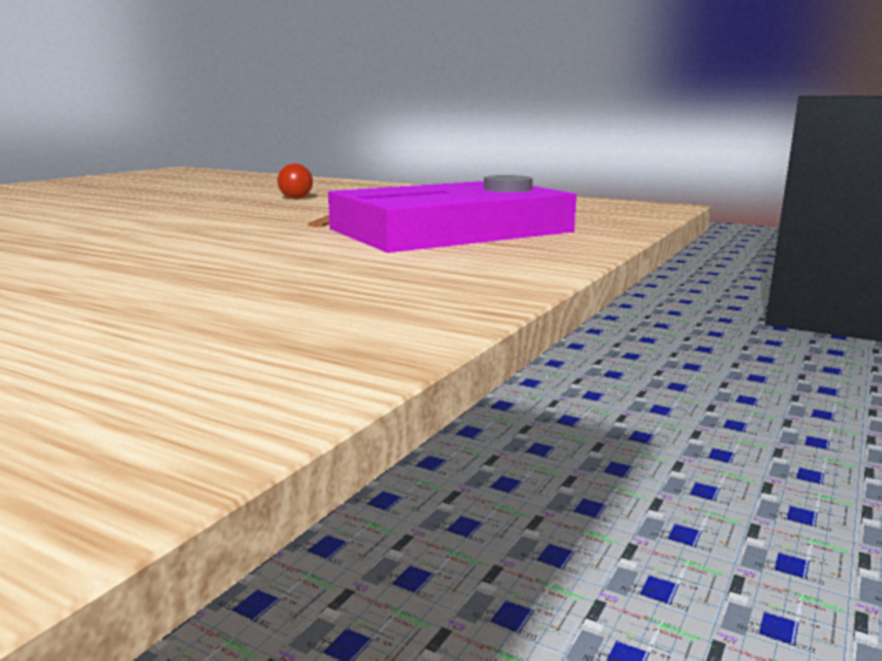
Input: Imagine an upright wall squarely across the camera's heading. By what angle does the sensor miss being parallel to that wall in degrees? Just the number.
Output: 18
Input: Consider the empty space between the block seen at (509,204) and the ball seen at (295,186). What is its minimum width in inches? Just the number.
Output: 8
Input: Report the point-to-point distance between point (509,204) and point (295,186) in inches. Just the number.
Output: 13
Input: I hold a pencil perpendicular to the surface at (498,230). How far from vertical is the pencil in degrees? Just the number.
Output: 90
